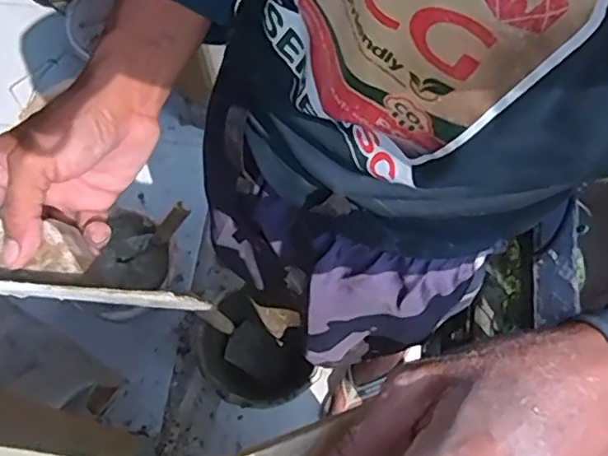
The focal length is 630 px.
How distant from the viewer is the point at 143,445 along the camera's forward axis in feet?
4.390

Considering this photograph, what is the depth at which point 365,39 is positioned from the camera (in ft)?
0.967

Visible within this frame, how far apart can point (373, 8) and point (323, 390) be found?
1188mm

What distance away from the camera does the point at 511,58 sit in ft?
0.824

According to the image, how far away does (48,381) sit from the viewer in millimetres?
1345

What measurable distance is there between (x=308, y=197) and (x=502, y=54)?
10.90 inches

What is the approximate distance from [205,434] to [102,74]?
109.8cm

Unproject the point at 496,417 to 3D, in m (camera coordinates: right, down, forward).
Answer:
(0.067, 0.066, 0.220)

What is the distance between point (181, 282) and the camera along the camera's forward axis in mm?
1465

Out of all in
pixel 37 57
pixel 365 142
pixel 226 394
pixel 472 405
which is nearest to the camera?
pixel 472 405

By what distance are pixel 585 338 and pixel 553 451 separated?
5.1 cm

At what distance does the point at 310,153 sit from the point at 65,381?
109.3cm

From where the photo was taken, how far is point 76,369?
1383 mm

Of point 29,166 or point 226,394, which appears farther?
point 226,394

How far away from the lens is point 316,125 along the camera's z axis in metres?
0.434

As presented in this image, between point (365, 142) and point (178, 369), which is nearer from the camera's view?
point (365, 142)

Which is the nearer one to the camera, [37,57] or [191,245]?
[191,245]

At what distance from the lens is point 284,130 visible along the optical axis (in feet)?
1.525

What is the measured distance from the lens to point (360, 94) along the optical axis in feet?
1.092

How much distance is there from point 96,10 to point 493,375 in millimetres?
1625

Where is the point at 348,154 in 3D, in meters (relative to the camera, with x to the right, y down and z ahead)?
(0.030, -0.050, 0.426)

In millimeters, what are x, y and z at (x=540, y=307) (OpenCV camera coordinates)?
(199, 67, 532)

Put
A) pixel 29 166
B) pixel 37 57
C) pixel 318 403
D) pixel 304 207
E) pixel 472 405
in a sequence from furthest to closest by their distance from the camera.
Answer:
pixel 37 57
pixel 318 403
pixel 304 207
pixel 29 166
pixel 472 405
